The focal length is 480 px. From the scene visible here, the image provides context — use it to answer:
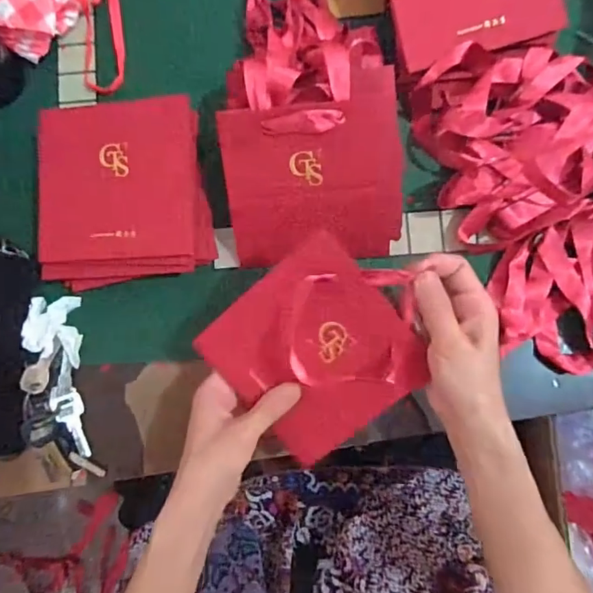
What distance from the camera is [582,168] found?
0.421 m

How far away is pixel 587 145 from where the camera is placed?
42.5cm

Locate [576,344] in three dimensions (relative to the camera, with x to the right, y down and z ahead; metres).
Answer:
(0.246, 0.042, 0.432)

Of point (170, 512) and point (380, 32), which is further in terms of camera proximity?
point (380, 32)

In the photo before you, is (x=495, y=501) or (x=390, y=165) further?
(x=390, y=165)

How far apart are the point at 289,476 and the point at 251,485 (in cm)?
4.8

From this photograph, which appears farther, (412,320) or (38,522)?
(38,522)

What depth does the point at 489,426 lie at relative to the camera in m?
0.346

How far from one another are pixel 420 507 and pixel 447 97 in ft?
1.359

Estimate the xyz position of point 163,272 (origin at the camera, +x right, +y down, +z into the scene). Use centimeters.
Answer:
(-12.0, -2.1, 43.2)

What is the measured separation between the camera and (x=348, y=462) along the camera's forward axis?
577mm

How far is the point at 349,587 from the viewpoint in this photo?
46.2 cm

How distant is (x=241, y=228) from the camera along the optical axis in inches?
17.15

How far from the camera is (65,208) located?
426 mm

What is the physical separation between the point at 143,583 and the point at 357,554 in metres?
0.236

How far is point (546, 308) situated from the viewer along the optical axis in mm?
436

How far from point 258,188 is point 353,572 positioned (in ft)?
1.234

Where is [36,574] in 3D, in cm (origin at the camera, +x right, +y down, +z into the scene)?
(-49.2, 52.5, 89.1)

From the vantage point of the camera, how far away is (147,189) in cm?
42.5

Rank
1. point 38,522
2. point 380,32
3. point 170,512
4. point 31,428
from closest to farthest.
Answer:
point 170,512 → point 31,428 → point 380,32 → point 38,522

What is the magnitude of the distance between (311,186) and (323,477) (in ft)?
1.140

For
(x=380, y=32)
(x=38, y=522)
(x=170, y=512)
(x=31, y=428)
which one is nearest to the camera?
(x=170, y=512)

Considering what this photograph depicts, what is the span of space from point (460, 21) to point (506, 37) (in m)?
0.043
